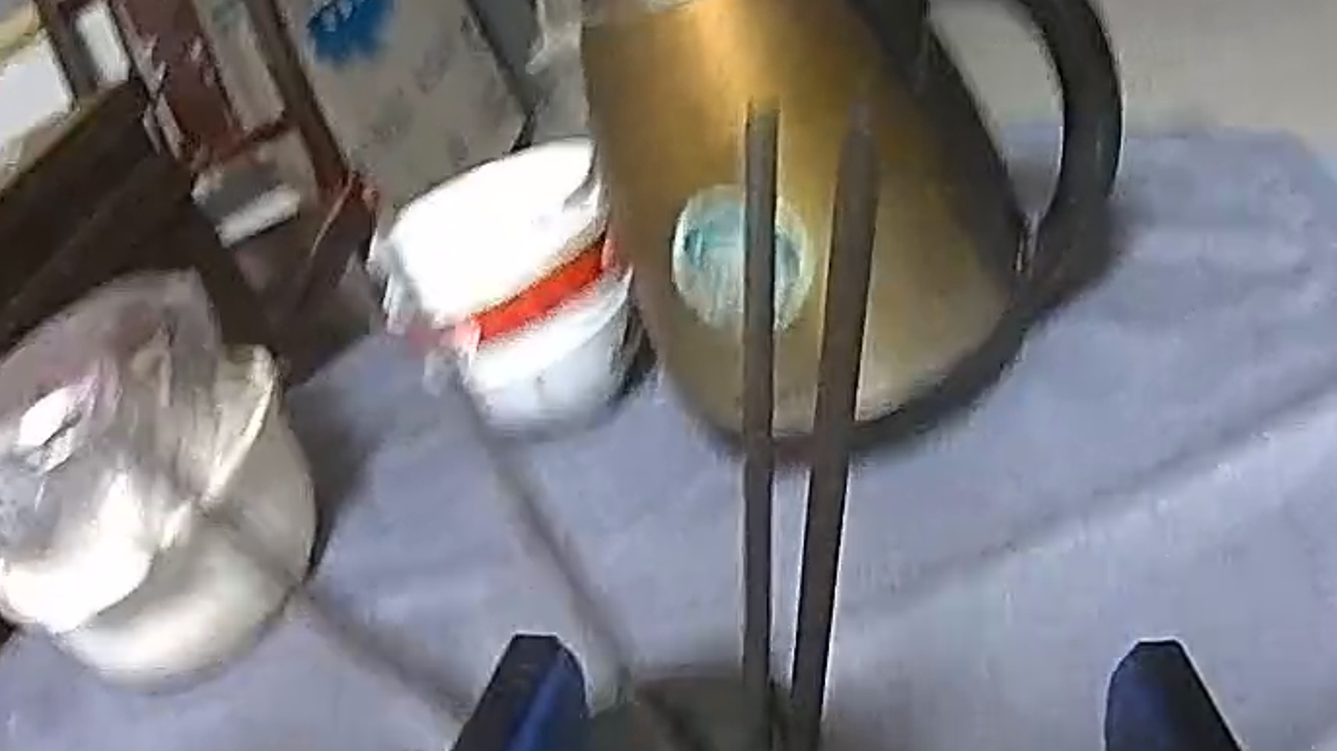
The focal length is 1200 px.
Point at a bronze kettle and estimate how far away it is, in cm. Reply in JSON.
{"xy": [721, 6], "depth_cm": 40.0}
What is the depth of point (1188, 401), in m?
0.438
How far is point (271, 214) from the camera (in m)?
1.554
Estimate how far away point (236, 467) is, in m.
0.484
